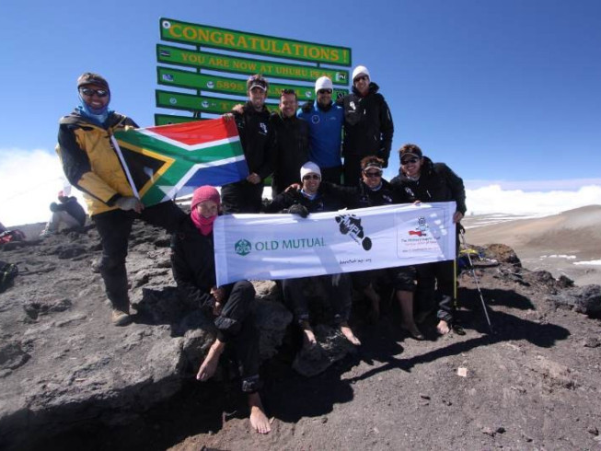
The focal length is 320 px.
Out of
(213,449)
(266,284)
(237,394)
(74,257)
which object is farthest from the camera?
(74,257)

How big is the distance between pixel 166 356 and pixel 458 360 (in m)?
4.18

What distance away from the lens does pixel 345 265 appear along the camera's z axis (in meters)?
5.09

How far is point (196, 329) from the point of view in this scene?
4.53 meters

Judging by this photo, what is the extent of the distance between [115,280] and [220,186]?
2208 mm

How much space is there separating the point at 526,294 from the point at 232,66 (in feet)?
30.4

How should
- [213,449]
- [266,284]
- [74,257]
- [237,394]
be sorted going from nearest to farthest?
[213,449]
[237,394]
[266,284]
[74,257]

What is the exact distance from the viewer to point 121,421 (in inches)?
160

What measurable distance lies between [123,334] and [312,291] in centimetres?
288

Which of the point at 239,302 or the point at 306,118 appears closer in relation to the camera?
the point at 239,302

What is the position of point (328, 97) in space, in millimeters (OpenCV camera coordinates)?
(536, -2465, 6164)

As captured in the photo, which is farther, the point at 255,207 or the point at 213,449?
the point at 255,207

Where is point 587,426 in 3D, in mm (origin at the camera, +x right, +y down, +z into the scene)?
(3365, 2355, 3648)

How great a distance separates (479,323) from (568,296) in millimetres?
2890

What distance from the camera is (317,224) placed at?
16.7 feet

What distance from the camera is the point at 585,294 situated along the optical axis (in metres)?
6.71

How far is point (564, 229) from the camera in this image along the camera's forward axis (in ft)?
102

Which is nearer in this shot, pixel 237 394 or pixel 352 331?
pixel 237 394

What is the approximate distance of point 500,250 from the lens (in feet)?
35.8

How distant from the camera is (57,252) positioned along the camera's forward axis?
842cm

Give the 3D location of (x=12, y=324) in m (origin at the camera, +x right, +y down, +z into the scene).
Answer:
(-4.33, 1.49, 5.01)

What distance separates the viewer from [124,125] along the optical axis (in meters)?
5.08

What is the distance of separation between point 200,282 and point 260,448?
2095mm
